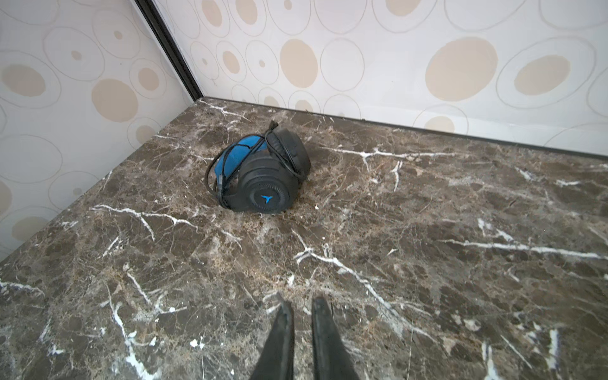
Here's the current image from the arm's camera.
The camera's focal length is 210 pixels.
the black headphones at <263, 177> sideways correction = left by 5.7cm
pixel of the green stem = not in this picture
